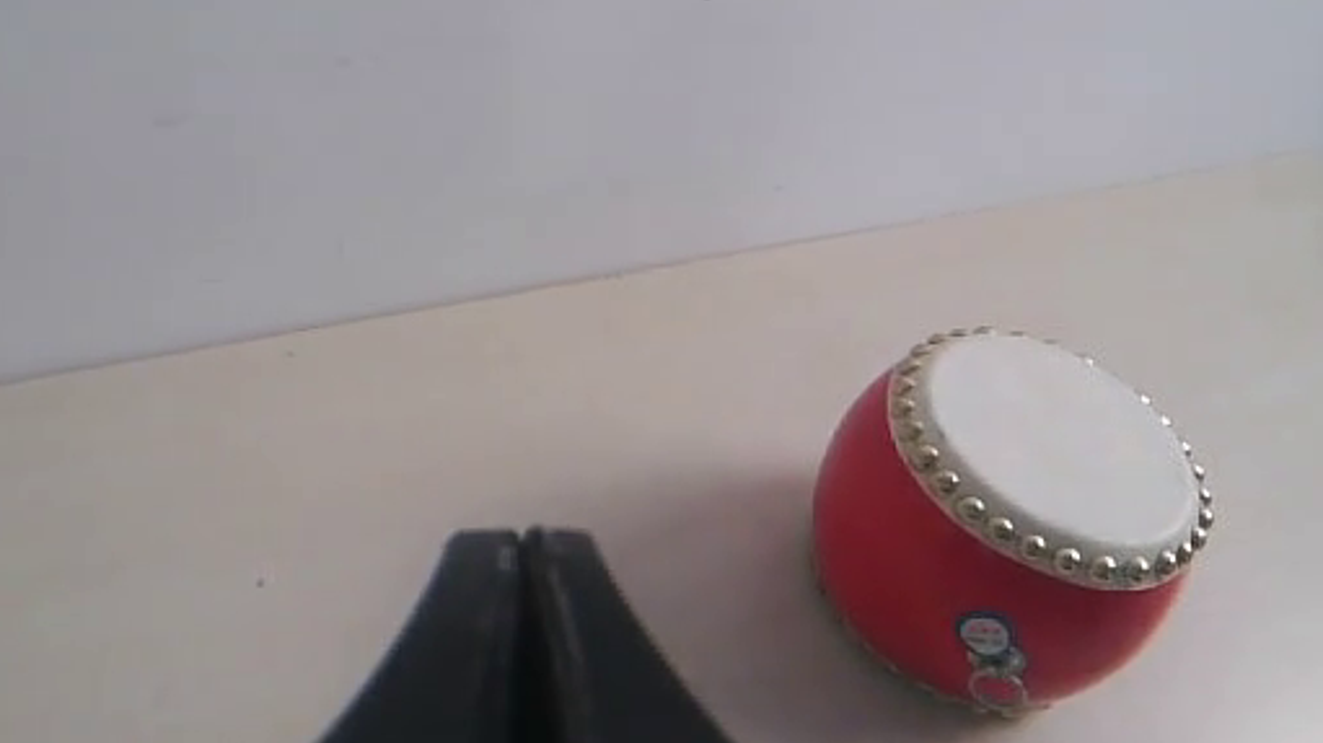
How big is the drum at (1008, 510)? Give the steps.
Real span ≈ 14.9 cm
Edge pixels: (900, 673), (1104, 367)
Apparent span = √((1104 - 900)² + (673 - 367)²) = 368 px
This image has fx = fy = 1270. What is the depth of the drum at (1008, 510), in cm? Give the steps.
Depth = focal length · real span / apparent span = 1270 · 14.9 / 368 = 51.4 cm
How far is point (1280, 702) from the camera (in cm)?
55.2
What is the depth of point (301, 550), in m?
0.509
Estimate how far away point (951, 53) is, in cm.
67.6
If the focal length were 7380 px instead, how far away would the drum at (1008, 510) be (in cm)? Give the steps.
Depth = focal length · real span / apparent span = 7380 · 14.9 / 368 = 298.8 cm
